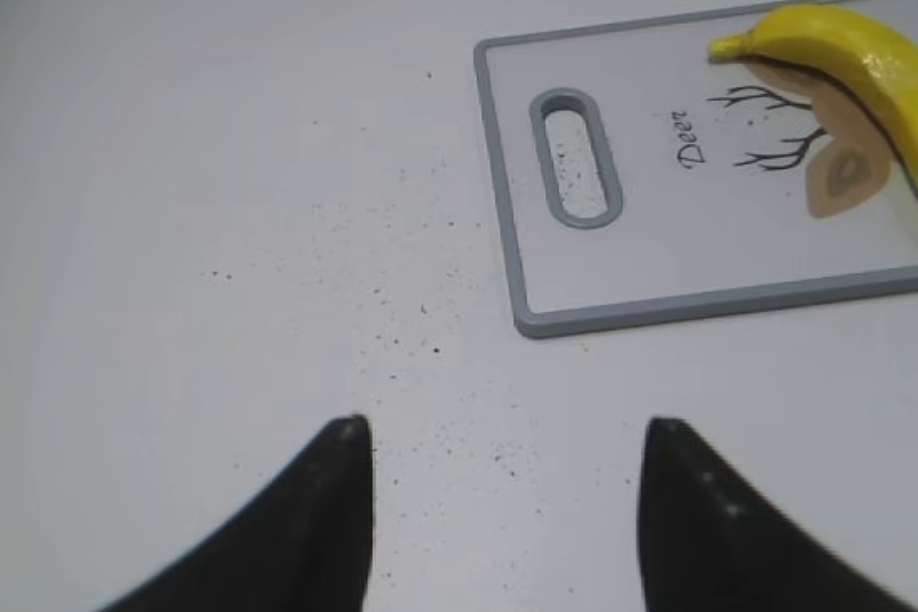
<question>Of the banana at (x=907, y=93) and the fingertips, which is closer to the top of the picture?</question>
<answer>The banana at (x=907, y=93) is closer to the top edge than the fingertips.</answer>
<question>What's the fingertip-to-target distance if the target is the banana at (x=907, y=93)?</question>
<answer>The banana at (x=907, y=93) is 40.0 centimeters away.</answer>
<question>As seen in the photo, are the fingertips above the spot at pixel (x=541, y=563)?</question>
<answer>Yes.</answer>
